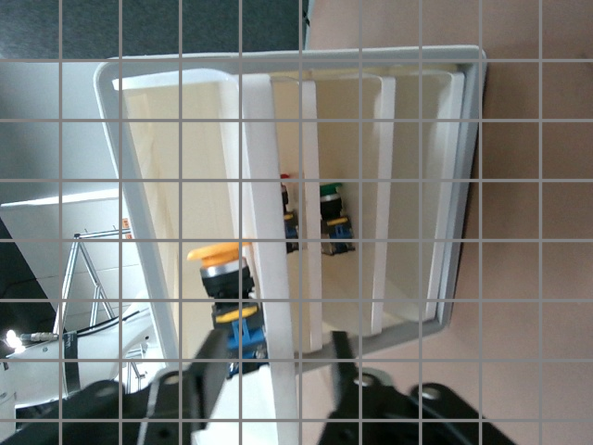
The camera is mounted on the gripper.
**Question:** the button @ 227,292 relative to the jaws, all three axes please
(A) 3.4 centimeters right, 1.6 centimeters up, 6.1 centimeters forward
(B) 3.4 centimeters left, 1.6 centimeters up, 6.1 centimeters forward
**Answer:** B

